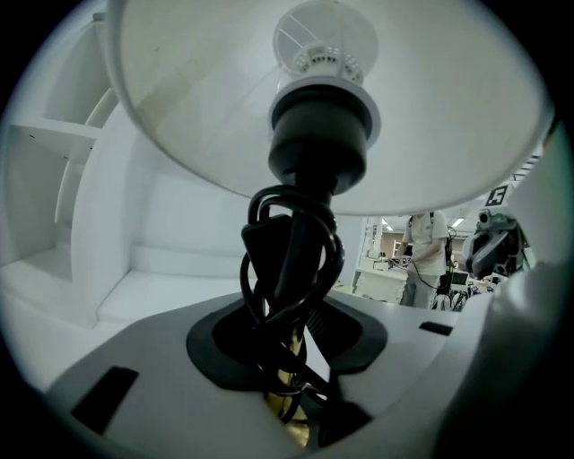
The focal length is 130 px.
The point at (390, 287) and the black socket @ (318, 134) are 48.2 inches apart.
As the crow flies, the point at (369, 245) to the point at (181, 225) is 57.6 inches.
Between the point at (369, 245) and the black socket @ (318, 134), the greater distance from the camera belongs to the point at (369, 245).
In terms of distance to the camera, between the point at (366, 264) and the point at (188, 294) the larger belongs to the point at (366, 264).
